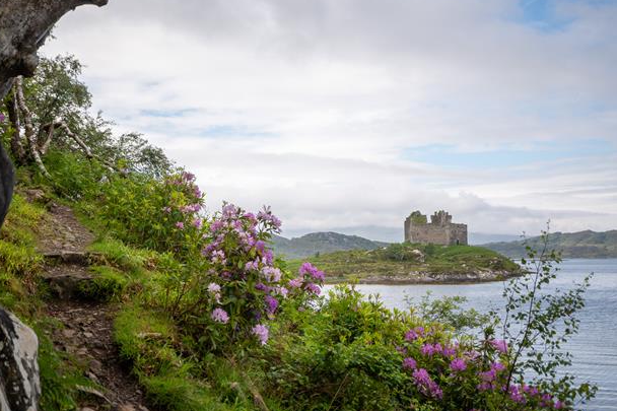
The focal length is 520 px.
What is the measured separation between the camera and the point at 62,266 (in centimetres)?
693

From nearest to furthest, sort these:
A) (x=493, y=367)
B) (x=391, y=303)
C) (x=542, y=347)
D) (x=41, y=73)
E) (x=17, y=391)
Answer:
(x=17, y=391) → (x=493, y=367) → (x=41, y=73) → (x=542, y=347) → (x=391, y=303)

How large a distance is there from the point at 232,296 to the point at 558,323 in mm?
26531

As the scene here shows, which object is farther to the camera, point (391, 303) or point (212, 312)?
point (391, 303)

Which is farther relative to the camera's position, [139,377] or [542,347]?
[542,347]

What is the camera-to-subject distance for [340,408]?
6.22 m

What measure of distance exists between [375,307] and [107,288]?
4.61m

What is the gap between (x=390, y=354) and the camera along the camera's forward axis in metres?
7.77

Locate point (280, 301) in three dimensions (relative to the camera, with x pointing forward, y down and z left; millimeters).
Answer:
(6025, 1113, 323)

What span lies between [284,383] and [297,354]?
693 millimetres

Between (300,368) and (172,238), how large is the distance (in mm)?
4340

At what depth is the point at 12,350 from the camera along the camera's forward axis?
3161mm

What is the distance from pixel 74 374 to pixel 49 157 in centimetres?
937

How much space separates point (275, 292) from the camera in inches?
231

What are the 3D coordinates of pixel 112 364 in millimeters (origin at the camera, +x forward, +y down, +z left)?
(5022, 1540, 1898)

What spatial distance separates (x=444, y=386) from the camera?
7.72m

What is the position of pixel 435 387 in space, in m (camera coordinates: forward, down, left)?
(7.46, 2.59, -1.81)

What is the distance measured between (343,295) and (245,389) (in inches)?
158

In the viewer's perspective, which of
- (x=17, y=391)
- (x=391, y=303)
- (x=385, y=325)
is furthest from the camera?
(x=391, y=303)

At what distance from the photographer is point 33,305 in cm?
540

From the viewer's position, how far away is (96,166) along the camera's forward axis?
42.1 ft

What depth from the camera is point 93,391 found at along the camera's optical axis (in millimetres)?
4231

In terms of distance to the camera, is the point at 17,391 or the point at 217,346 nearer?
the point at 17,391
